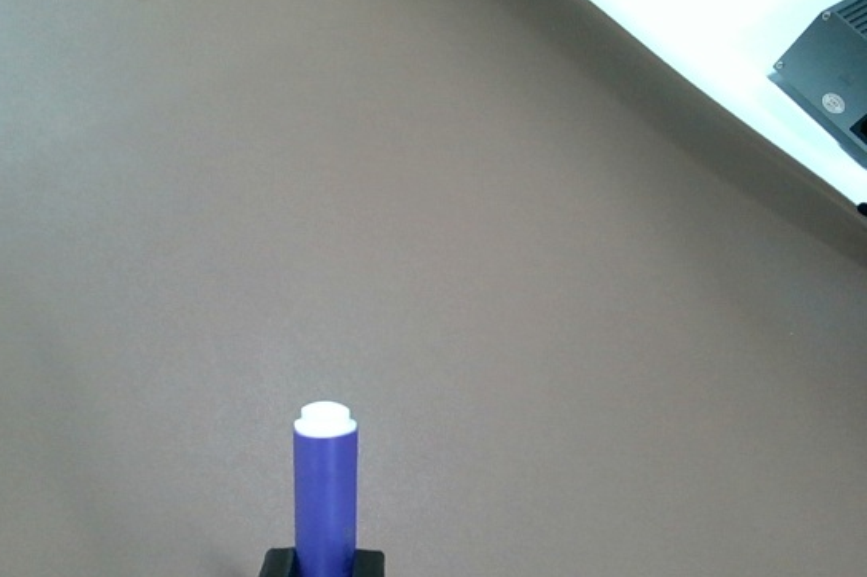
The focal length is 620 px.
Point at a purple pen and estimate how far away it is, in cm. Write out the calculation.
Position in the image: (324, 558)
Opposite edges: (298, 566), (351, 566)
Apparent span = 351 - 298 = 53 px
Physical span ≈ 1.3 cm
Distance = focal length × physical span / apparent span = 620 × 1.3 / 53 = 15.2 cm
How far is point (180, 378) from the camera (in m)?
0.32
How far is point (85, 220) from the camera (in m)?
0.35
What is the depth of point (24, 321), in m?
0.33
